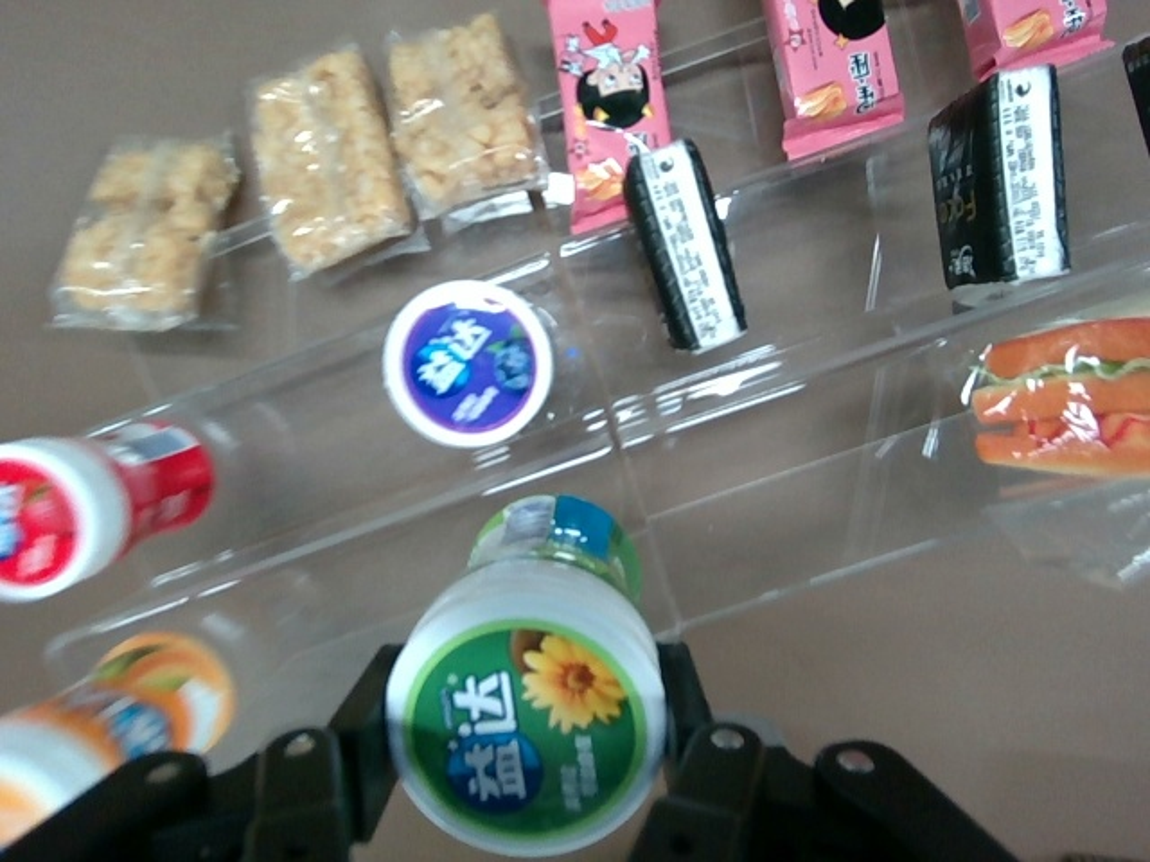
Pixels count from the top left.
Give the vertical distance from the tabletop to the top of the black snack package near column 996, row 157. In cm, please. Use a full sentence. The top of the black snack package near column 996, row 157 is 14.4 cm above the tabletop.
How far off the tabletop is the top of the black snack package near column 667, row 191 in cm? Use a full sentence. Measured up from the tabletop, the highest point of the black snack package near column 667, row 191 is at 14.4 cm.
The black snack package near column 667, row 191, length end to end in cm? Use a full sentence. The estimate for the length of the black snack package near column 667, row 191 is 7.2 cm.
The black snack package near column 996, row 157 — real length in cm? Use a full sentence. In real life, the black snack package near column 996, row 157 is about 7.2 cm long.
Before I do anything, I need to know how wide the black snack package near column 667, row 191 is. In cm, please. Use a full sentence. The black snack package near column 667, row 191 has a width of 2.8 cm.
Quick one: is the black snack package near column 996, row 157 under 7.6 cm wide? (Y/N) Y
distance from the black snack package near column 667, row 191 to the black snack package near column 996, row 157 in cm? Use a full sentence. The vector from the black snack package near column 667, row 191 to the black snack package near column 996, row 157 has a length of 11.9 cm.
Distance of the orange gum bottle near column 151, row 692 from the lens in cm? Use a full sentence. Relative to the camera, the orange gum bottle near column 151, row 692 sits at a depth of 22.8 cm.
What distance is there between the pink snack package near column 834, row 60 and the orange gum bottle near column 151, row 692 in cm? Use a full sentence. The distance separating the pink snack package near column 834, row 60 and the orange gum bottle near column 151, row 692 is roughly 37.4 cm.
